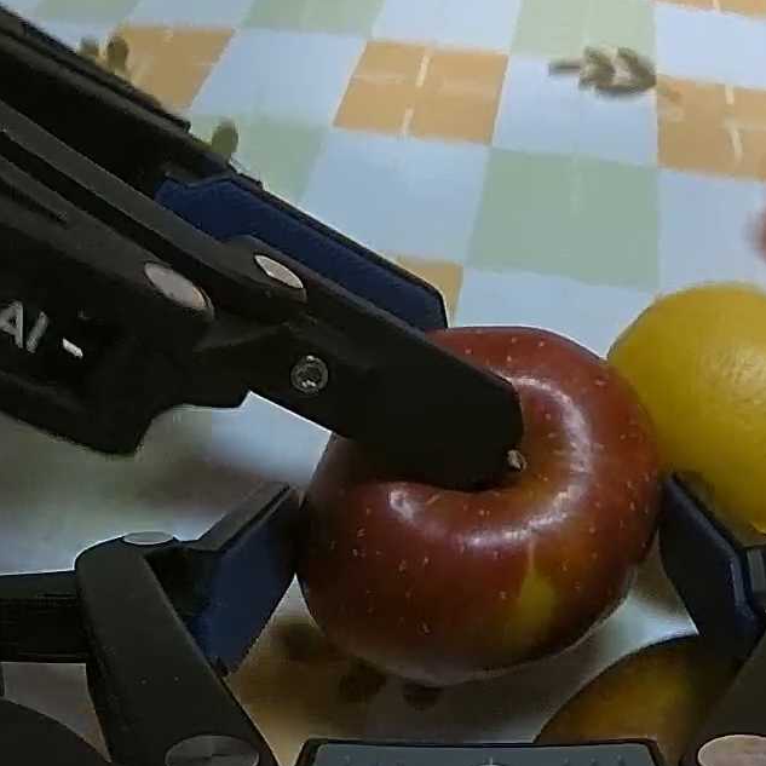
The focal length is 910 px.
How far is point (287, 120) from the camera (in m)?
0.308
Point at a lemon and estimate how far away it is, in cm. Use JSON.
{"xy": [753, 399], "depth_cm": 17.1}
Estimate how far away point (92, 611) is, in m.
0.077
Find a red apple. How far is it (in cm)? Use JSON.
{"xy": [437, 586], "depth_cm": 11.9}
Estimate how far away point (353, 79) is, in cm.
32.4
